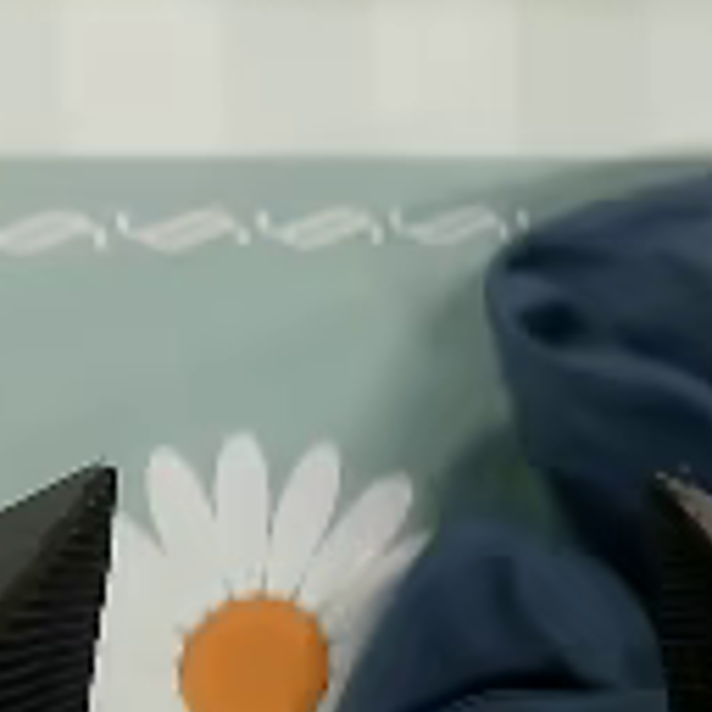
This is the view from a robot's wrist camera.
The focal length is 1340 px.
Estimate the camera's range to the surface at column 481, row 547.
About 342 mm
Estimate the camera's range to the surface at column 486, row 709.
About 329 mm
So is the surface at column 314, row 342 further from the camera than 600 mm, would you say?
No
What is the depth value of the surface at column 286, row 219?
About 340 mm
